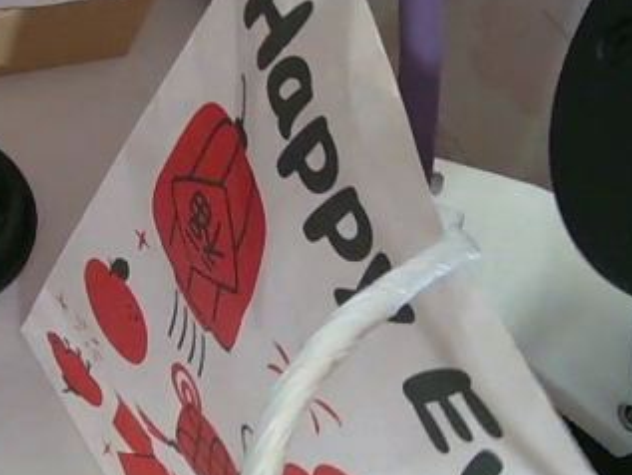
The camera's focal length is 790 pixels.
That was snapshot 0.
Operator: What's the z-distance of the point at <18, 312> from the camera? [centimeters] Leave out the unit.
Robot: 33.9
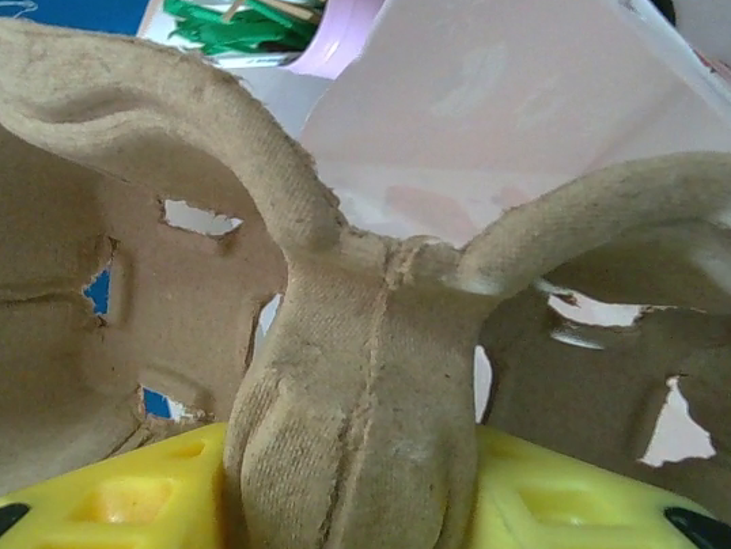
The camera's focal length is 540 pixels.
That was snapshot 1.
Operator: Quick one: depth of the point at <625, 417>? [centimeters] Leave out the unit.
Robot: 10.7
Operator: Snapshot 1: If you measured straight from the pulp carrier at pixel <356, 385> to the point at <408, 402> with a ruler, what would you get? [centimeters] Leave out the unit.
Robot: 0.7
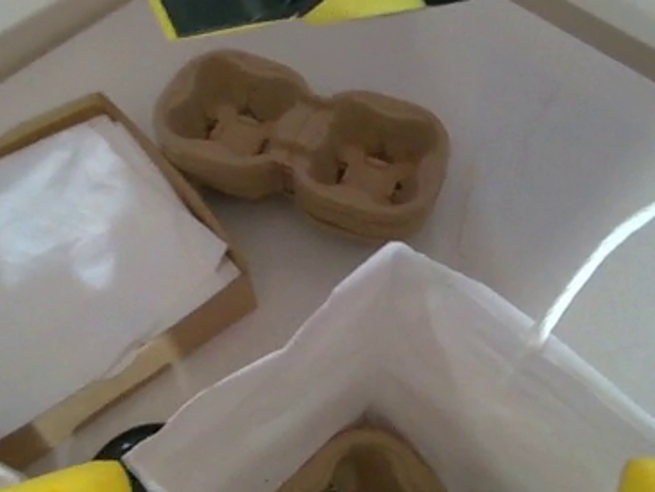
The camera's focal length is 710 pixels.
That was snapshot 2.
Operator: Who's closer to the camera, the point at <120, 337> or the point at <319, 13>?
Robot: point at <319, 13>
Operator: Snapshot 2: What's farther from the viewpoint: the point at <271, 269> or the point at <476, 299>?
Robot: point at <271, 269>
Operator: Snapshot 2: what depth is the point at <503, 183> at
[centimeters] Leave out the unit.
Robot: 58.1
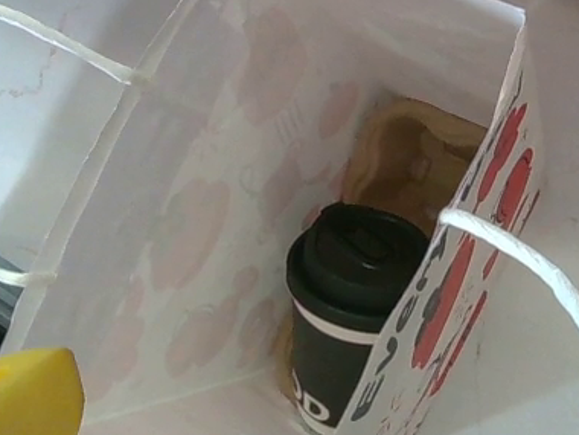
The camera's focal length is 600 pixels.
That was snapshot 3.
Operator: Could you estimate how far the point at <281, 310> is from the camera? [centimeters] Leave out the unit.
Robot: 40.9
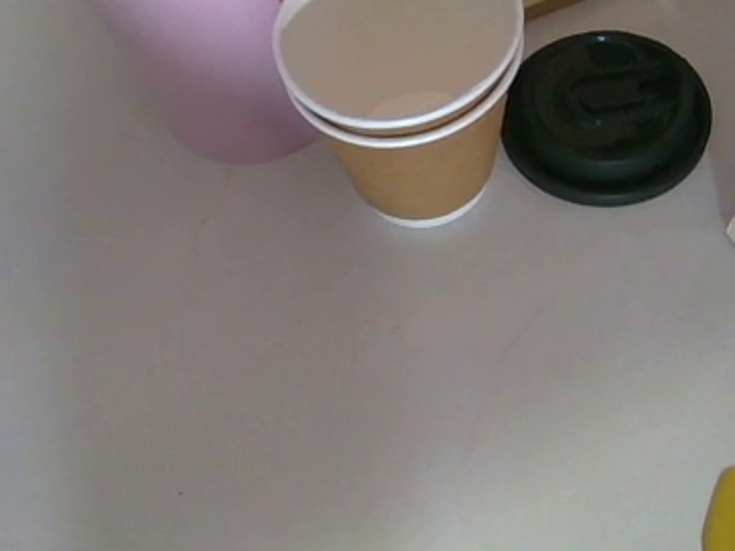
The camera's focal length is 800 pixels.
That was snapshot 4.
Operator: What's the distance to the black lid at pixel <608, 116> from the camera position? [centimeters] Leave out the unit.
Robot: 34.7
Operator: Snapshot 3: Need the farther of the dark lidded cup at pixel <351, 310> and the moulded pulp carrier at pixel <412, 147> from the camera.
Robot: moulded pulp carrier
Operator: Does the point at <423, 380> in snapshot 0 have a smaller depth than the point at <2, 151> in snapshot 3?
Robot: yes
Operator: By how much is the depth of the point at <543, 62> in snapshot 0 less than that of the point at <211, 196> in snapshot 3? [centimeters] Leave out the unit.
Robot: 4.9
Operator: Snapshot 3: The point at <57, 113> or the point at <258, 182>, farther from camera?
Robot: point at <57, 113>
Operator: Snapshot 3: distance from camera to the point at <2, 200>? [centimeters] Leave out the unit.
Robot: 58.9
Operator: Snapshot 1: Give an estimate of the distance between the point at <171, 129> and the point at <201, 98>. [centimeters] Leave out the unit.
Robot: 0.9
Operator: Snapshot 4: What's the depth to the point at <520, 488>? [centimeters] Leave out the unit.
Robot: 31.3
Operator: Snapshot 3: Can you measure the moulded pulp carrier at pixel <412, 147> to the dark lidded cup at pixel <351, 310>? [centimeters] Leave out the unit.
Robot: 12.9
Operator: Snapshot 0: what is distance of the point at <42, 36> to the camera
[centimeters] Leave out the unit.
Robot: 37.0
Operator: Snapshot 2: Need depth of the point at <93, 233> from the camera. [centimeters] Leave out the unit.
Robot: 52.0
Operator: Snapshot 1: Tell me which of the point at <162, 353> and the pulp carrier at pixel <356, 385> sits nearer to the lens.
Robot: pulp carrier at pixel <356, 385>
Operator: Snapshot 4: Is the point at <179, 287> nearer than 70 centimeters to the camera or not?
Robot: yes
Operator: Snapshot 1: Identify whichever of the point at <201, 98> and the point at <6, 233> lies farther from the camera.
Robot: point at <6, 233>
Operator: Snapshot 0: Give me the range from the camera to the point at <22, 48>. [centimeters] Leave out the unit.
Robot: 37.1
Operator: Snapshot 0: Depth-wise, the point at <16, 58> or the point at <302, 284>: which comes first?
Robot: point at <302, 284>
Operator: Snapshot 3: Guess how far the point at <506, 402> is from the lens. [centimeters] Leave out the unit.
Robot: 38.6
